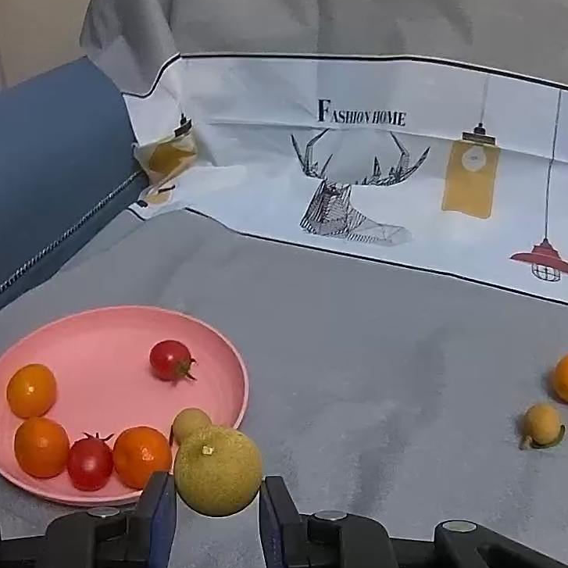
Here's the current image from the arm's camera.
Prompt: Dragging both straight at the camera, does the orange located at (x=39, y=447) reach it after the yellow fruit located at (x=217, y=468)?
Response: yes

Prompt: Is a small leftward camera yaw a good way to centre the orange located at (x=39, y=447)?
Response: yes

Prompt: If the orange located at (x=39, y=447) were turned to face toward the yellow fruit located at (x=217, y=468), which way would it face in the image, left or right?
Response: right

